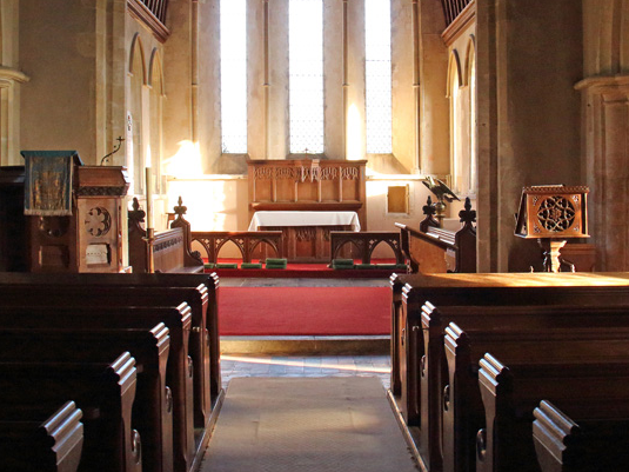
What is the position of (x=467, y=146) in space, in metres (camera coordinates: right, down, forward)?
(2.59, -1.52, 13.76)

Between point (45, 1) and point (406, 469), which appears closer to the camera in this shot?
point (406, 469)

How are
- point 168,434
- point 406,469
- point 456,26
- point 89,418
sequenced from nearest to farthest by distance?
point 89,418 < point 168,434 < point 406,469 < point 456,26

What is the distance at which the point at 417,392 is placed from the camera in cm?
398

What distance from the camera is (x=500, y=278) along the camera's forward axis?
15.9 feet

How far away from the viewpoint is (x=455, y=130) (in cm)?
1461

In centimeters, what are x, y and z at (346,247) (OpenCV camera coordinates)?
(48, 17, 1243)

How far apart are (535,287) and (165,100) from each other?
12051 mm

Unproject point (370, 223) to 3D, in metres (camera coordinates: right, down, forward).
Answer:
(1.06, -0.25, 15.30)

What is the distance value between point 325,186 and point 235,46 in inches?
132

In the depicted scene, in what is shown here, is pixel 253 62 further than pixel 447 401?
Yes

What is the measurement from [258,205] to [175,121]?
2381 mm

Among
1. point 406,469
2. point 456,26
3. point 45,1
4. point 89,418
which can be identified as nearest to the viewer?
point 89,418

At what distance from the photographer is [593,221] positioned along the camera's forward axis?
7.81 m

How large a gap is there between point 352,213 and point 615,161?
6.34 m

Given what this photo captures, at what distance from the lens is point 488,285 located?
4179 mm

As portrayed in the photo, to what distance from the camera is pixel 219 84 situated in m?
15.5

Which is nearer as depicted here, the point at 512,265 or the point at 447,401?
the point at 447,401

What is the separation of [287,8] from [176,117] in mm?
2936

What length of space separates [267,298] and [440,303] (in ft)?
15.2

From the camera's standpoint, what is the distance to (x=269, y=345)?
6.27 meters

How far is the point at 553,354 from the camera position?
2.67m

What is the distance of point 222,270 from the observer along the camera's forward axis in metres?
11.1
